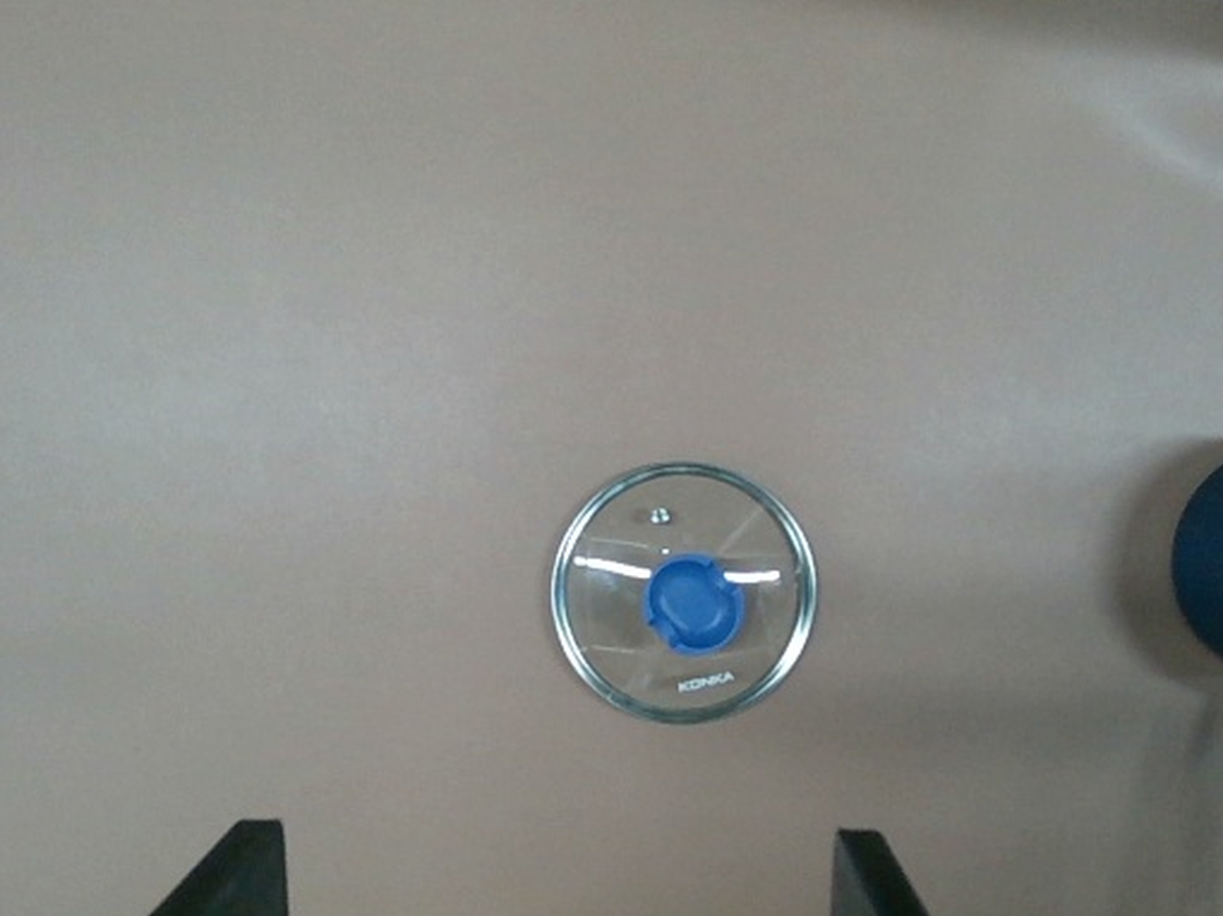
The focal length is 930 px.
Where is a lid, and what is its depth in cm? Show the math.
Location: (607, 641)
Edges: (552, 593), (814, 593)
Size in the image = 814 - 552 = 262 px
True size ~ 17.4 cm
Depth = focal length * true size / size in the image = 930 * 17.4 / 262 = 61.8 cm
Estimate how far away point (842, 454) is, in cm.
61.9
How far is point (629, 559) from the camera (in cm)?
61.7
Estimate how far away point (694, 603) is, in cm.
56.3
